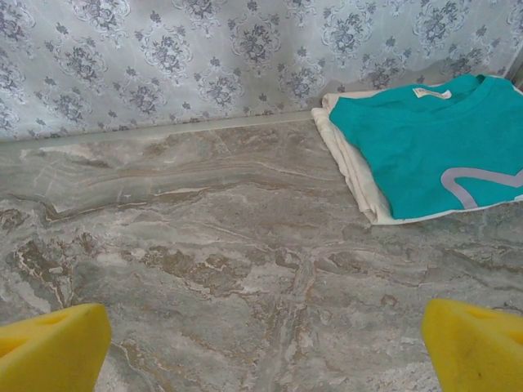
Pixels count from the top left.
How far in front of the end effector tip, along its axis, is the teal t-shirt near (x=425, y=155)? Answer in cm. 26 centimetres
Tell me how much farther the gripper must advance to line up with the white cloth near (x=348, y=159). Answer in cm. 30 centimetres
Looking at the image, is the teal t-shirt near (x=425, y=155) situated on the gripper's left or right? Right
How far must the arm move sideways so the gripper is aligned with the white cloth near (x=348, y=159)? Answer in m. Right: 0.10 metres
